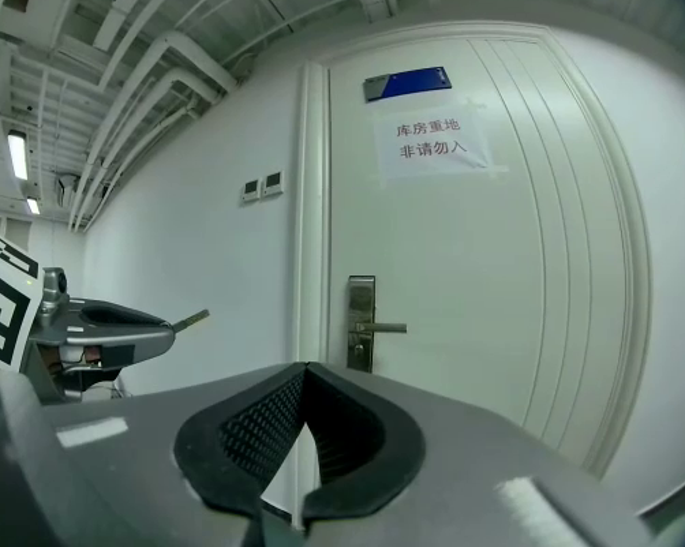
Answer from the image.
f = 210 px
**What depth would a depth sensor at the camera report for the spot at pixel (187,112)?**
0.854 m

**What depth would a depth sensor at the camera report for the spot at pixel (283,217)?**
0.649 m

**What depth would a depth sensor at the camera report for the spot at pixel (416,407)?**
0.071 m

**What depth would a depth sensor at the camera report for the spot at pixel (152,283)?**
0.962 m

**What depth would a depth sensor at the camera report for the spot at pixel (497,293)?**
0.446 m

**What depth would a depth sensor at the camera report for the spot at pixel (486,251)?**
0.458 m

